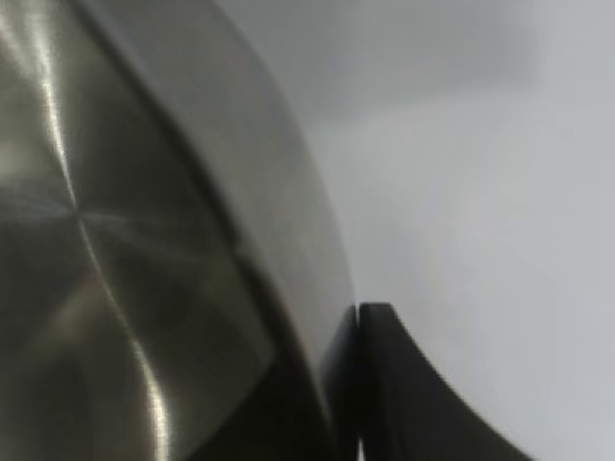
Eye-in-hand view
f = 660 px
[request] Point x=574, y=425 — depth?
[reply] 264 millimeters
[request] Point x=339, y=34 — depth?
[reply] 267 millimeters
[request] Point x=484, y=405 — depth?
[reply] 274 millimeters
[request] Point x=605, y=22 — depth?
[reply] 234 millimeters
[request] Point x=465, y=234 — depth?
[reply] 264 millimeters
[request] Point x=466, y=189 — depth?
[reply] 261 millimeters
